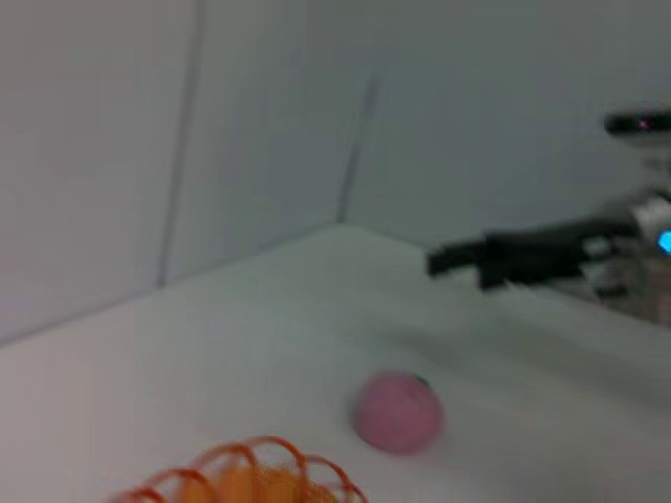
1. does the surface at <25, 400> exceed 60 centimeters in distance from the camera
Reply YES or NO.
NO
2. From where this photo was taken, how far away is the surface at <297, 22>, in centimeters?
65.5 centimeters
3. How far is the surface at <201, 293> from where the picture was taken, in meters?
0.622 meters
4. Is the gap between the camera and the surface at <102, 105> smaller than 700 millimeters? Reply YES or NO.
YES
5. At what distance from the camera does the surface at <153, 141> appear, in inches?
21.0 inches
